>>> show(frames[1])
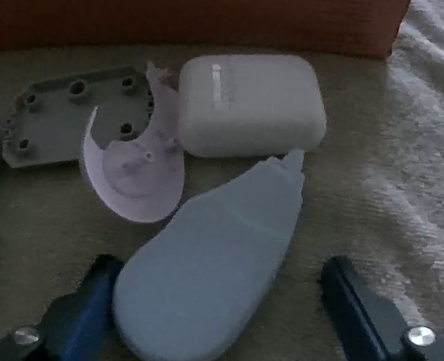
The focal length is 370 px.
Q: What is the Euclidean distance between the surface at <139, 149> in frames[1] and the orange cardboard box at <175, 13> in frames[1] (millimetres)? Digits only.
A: 66
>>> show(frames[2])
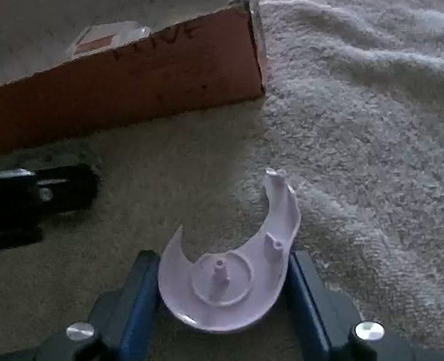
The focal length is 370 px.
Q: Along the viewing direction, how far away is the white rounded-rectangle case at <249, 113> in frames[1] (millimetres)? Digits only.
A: 126
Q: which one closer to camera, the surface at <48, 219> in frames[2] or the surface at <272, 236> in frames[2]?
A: surface at <272, 236> in frames[2]
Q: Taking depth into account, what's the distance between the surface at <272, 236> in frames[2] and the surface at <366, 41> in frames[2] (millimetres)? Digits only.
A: 141
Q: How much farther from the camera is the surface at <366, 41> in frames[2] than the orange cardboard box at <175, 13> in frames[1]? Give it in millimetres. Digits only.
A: 46
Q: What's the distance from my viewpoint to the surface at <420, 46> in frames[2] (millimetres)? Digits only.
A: 182
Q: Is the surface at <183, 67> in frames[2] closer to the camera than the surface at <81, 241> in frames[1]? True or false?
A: False.
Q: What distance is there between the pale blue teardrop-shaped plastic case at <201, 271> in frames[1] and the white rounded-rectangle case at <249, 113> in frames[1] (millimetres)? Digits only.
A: 56
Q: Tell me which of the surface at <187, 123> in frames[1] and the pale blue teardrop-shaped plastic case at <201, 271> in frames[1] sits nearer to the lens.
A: pale blue teardrop-shaped plastic case at <201, 271> in frames[1]
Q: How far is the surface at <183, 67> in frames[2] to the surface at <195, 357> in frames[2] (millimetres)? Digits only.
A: 125
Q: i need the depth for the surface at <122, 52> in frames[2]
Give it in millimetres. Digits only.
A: 158
